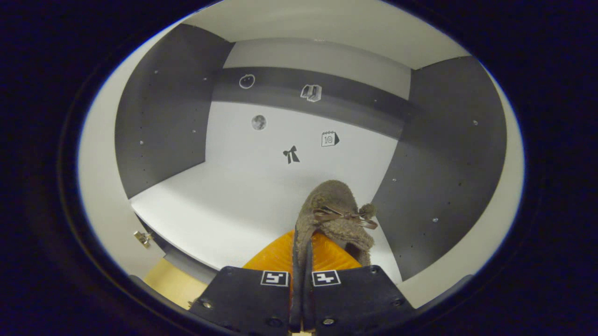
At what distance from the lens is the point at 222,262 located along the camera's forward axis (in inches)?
5.30

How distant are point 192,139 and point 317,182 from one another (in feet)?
1.131

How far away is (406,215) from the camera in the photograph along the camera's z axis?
198 millimetres

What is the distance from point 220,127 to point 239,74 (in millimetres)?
168

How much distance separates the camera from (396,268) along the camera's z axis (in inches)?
5.93

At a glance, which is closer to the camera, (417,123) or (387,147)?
(417,123)

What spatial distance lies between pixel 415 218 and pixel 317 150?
0.830 feet

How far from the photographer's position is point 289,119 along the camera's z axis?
1.030 ft

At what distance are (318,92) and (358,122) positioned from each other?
0.115 meters

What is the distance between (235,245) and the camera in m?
0.172

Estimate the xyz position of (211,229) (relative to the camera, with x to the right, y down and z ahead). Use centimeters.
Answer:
(-13.6, 10.0, 18.5)

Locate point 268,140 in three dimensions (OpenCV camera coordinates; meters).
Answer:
(-0.072, -0.083, 0.340)

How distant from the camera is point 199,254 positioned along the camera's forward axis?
0.435 ft

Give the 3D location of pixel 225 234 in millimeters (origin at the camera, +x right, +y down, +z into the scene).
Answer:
(-110, 106, 184)

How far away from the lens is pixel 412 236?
0.158 m

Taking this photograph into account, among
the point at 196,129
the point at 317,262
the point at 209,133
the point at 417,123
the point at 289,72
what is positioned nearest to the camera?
the point at 317,262

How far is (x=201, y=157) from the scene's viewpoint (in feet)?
1.180

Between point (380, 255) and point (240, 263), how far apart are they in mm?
219

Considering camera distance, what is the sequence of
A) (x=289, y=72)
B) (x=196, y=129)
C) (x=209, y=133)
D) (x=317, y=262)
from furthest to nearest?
(x=209, y=133) > (x=196, y=129) > (x=289, y=72) > (x=317, y=262)

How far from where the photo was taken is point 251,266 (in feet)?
0.238

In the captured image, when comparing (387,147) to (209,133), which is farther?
(209,133)

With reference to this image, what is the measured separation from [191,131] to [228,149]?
11.8 cm

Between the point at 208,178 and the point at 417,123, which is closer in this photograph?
the point at 417,123
